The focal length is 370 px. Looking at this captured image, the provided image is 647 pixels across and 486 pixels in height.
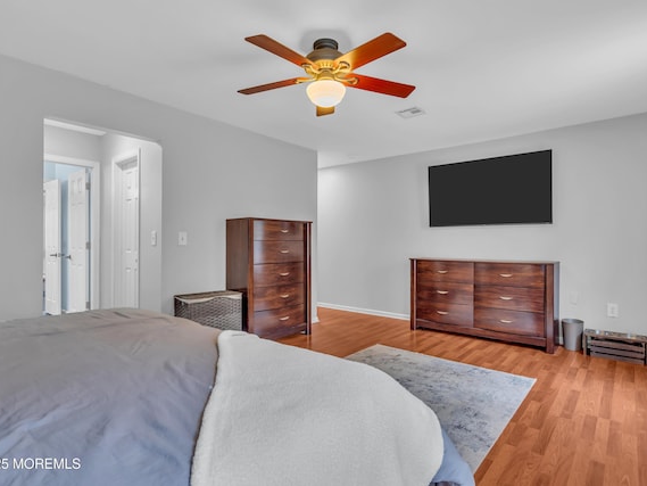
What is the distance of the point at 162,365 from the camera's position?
1.11m

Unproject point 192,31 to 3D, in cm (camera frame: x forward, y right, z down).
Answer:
(210, -74, -120)

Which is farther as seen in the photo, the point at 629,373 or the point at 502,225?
the point at 502,225

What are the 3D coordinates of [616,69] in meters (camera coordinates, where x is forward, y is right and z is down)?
(2.48, 2.00, -1.18)

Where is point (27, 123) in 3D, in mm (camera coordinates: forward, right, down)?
(2512, -1976, -798)

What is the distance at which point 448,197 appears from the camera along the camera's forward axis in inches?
178

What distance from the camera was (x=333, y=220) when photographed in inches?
228

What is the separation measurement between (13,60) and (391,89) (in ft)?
8.08

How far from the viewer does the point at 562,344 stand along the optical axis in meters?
3.69

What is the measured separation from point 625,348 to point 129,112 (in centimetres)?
467

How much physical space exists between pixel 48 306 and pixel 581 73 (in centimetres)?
607

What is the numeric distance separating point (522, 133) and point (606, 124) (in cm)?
73

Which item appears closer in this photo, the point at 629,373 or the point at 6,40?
the point at 6,40

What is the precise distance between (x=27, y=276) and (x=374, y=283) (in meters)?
3.89

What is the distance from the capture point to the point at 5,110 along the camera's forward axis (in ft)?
7.95

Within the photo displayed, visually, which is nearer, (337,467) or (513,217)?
(337,467)

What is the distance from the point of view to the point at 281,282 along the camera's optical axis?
3.85 meters

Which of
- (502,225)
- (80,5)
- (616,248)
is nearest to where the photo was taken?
(80,5)

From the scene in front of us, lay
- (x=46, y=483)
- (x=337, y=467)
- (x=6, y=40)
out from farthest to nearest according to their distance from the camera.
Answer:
(x=6, y=40) → (x=337, y=467) → (x=46, y=483)

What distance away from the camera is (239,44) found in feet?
7.32

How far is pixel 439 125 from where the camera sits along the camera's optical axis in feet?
12.2

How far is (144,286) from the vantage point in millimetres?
3532

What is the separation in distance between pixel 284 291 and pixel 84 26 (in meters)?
2.66
